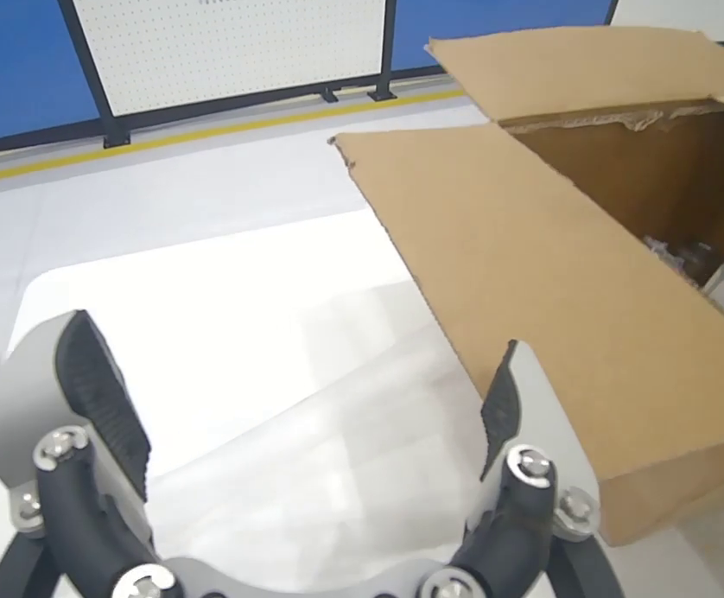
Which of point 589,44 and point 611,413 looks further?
point 589,44

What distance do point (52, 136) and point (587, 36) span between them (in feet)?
7.64

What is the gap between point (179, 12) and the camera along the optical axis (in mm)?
1771

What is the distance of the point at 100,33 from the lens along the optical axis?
168.3 centimetres

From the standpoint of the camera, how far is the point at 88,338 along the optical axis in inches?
3.55

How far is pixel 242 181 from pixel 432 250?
1.74 m

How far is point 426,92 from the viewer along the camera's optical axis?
244.6 centimetres

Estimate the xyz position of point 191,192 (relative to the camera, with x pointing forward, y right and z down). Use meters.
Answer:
(1.711, -0.728, -0.465)

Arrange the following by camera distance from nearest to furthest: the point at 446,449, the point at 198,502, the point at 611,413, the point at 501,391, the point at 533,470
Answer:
1. the point at 533,470
2. the point at 501,391
3. the point at 611,413
4. the point at 198,502
5. the point at 446,449

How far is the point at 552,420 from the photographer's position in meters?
0.10

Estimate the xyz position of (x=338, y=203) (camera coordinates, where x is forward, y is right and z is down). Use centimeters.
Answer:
(168.7, -9.5, -38.3)

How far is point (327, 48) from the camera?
7.028ft

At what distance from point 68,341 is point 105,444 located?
24 mm

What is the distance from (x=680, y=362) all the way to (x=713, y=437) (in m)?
0.03

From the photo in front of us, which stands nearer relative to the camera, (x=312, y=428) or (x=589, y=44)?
(x=312, y=428)

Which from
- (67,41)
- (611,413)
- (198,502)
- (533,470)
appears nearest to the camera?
(533,470)

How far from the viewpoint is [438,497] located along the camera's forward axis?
0.904 feet

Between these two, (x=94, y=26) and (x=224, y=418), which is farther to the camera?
(x=94, y=26)

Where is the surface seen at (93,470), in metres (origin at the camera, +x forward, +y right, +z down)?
(0.066, -0.048, 0.031)

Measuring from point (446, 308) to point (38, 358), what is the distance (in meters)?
0.14

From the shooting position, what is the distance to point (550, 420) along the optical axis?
0.10 m

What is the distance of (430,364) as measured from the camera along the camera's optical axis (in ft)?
1.15

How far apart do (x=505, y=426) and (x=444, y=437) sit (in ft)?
0.71
